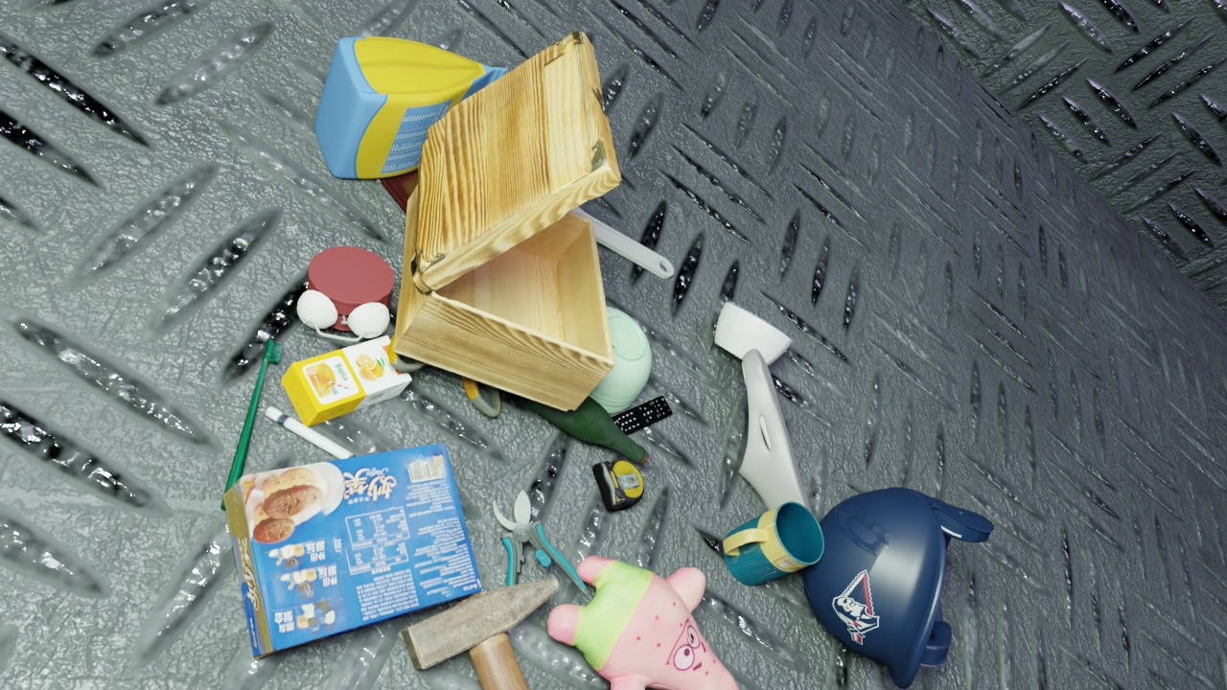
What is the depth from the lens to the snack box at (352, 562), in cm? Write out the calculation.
Edge pixels: (239, 569), (463, 512)
Real span across the line of sight ≈ 21.9 cm
Span in pixels = √((463 - 239)² + (569 - 512)²) = 231 px
Focal length ≈ 880 px
Depth = focal length · real span / span in pixels = 880 · 21.9 / 231 = 83.4 cm
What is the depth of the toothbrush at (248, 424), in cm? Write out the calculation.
Edge pixels: (273, 339), (229, 490)
Real span across the line of sight ≈ 15.6 cm
Span in pixels = √((273 - 229)² + (490 - 339)²) = 157 px
Depth = focal length · real span / span in pixels = 880 · 15.6 / 157 = 87.4 cm
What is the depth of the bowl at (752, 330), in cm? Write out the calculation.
Edge pixels: (719, 314), (784, 352)
Real span across the line of sight ≈ 11.4 cm
Span in pixels = √((784 - 719)² + (352 - 314)²) = 75 px
Depth = focal length · real span / span in pixels = 880 · 11.4 / 75 = 133.8 cm
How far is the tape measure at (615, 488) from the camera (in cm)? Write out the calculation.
Edge pixels: (606, 461), (622, 510)
Real span across the line of sight ≈ 6.4 cm
Span in pixels = √((622 - 606)² + (510 - 461)²) = 52 px
Depth = focal length · real span / span in pixels = 880 · 6.4 / 52 = 108.3 cm
